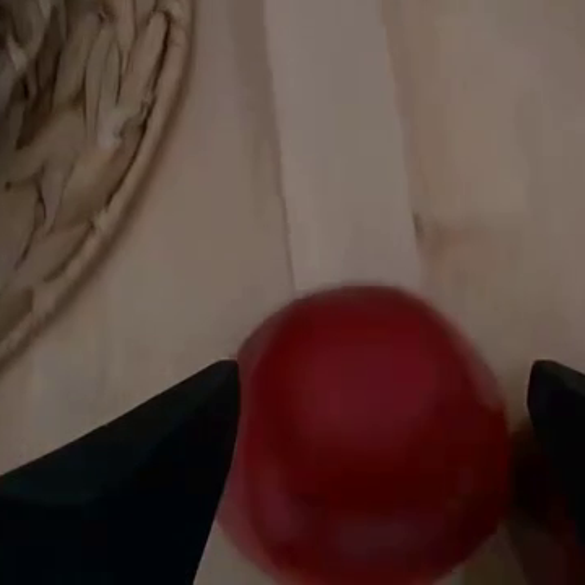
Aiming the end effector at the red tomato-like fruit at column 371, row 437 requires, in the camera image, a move down.
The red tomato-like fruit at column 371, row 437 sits 114 mm from the camera.
